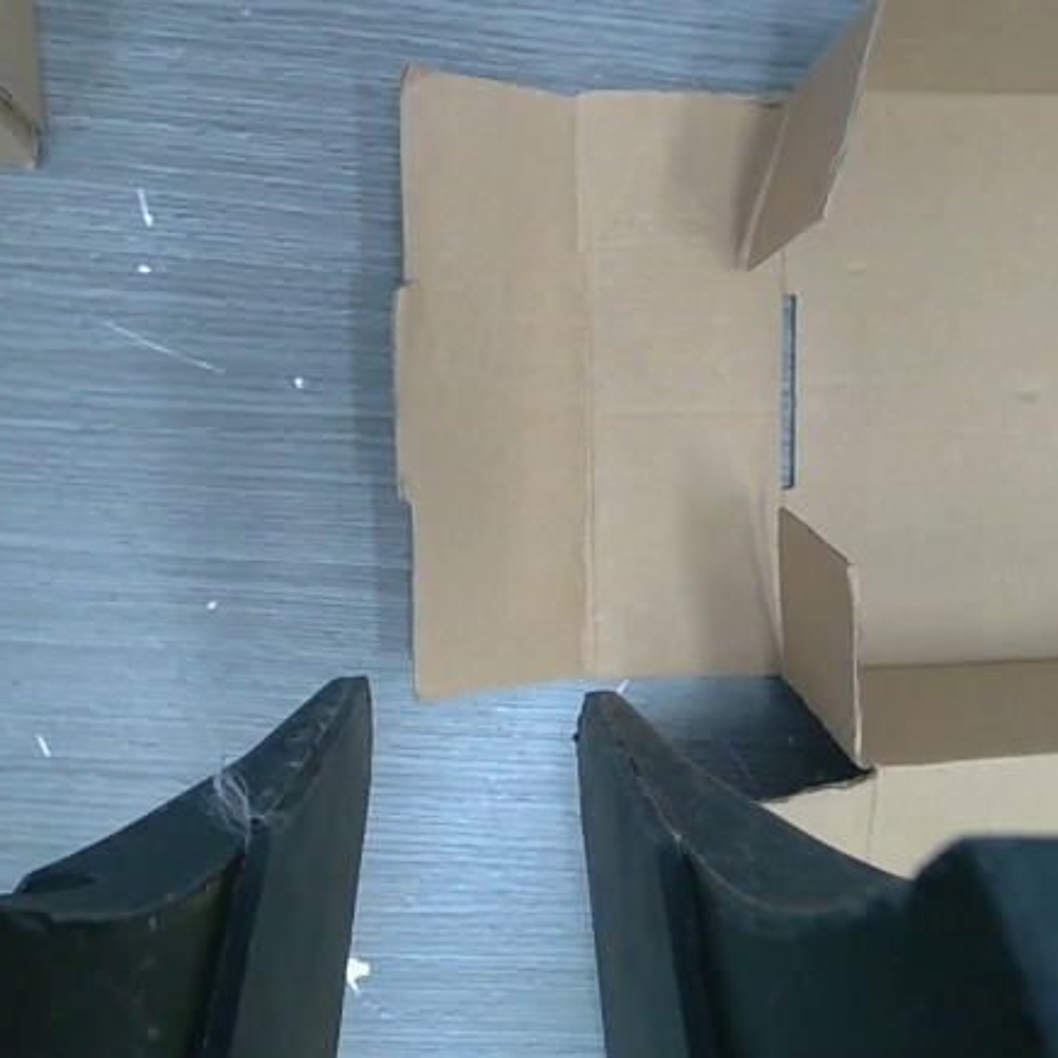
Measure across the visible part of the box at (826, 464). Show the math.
Physical size ≈ 18.5 cm
Edges: (826, 54), (826, 724)
Size in pixels = 724 - 54 = 670 px
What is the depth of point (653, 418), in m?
0.295
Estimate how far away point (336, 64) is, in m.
0.277
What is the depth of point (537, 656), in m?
0.301
